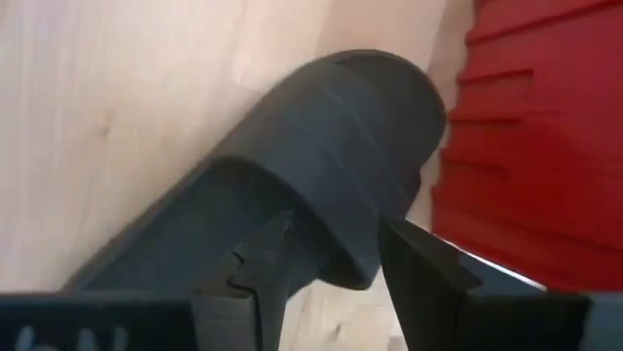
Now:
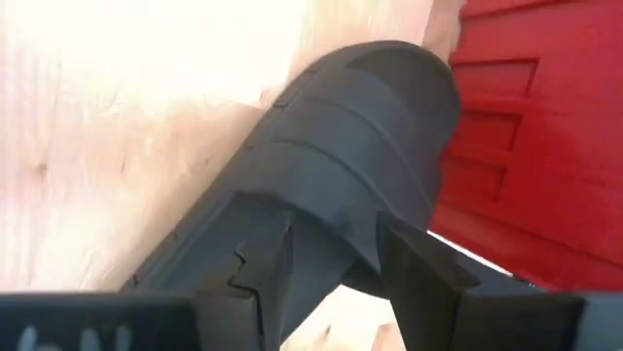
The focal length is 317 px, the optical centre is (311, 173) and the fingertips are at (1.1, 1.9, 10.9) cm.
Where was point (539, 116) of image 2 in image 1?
[537, 119]
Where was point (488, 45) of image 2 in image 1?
[490, 63]
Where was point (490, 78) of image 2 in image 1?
[492, 91]
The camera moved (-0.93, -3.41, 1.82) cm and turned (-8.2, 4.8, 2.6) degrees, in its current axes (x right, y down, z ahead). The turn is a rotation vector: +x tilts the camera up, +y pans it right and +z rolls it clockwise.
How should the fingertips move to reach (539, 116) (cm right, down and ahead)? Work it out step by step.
Match in image 1: (537, 119)
Lens distortion: small
Without the rotation = (537, 119) rotated by (8.2, -4.8, -2.6) degrees = (503, 66)
Disparity in y = 66 − 116 = -50 px
Pixels from centre = 66 − 173 = -107 px
Depth = (focal length × move down − pixels from centre × move ahead) ÷ disparity = (317 × (-3.41) − (-107) × 1.82) ÷ (-50) = (-1080.97 − (-194.74)) ÷ (-50) = -886.23 ÷ (-50) = 17.7 cm
Right of the camera ≈ 12.9 cm
Down from the camera ≈ -3.2 cm
From the fingertips = (right, down, depth) − fingertips = (12.9, -3.2, 17.7) − (1.1, 1.9, 10.9) = (11.8, -5.1, 6.8) cm
Would the fingertips close on that exact spot? no
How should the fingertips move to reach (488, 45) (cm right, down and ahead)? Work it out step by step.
Match in image 1: (490, 63)
Lens distortion: small
Without the rotation = (490, 63) rotated by (8.2, -4.8, -2.6) degrees = (460, 7)
Disparity in y = 7 − 45 = -38 px
Pixels from centre = 7 − 173 = -166 px
Depth = (focal length × move down − pixels from centre × move ahead) ÷ disparity = (317 × (-3.41) − (-166) × 1.82) ÷ (-38) = (-1080.97 − (-302.12)) ÷ (-38) = -778.85 ÷ (-38) = 20.5 cm
Right of the camera ≈ 11.6 cm
Down from the camera ≈ -8.4 cm
From the fingertips = (right, down, depth) − fingertips = (11.6, -8.4, 20.5) − (1.1, 1.9, 10.9) = (10.5, -10.3, 9.6) cm
Would the fingertips close on that exact spot? no
